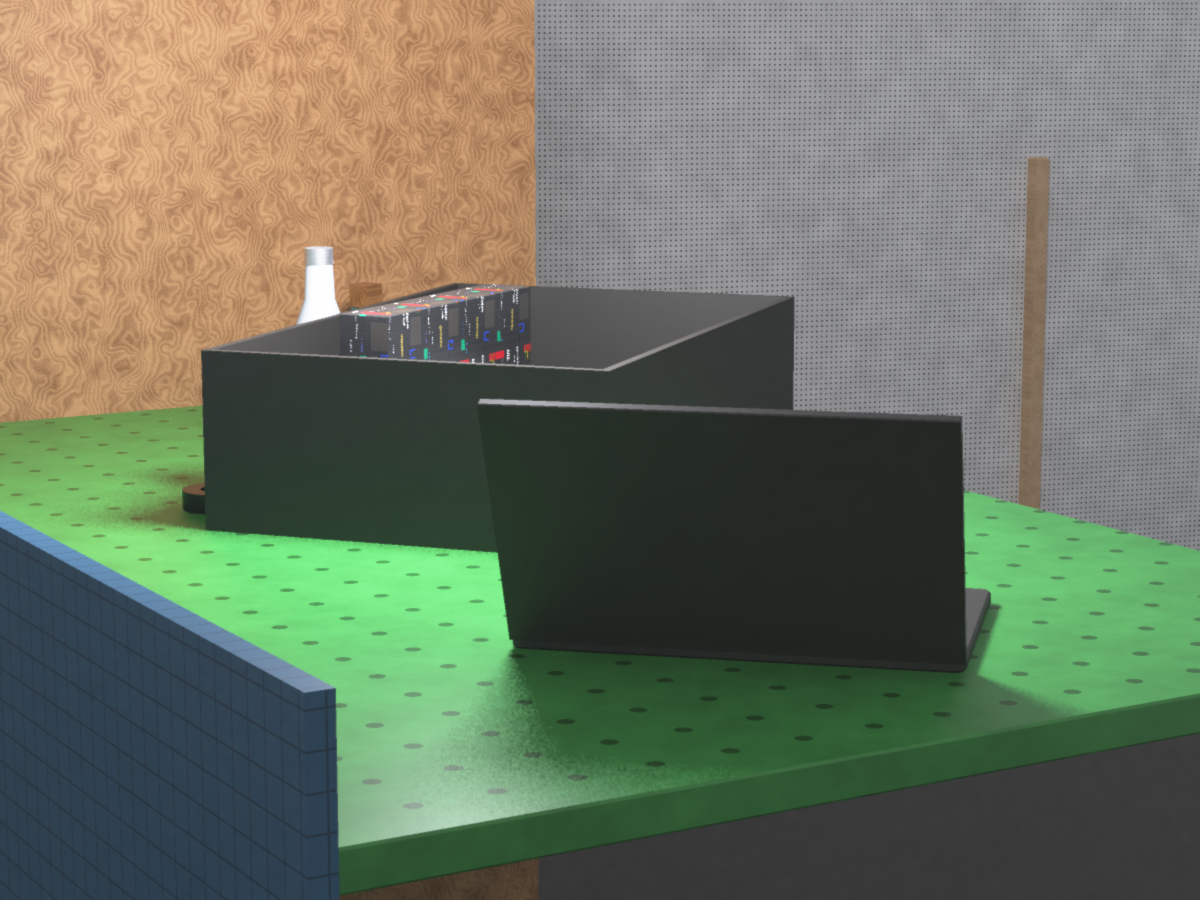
Question: Say whether the laptop located at (732,533) is located less than 4 m from the camera that shot this. Return a boolean.
Answer: True

Question: the depth at the spot at (834,431)?
Answer: 1.87 m.

Question: how far away is the laptop located at (732,533) from the cube located at (365,294)
Answer: 1.34 m.

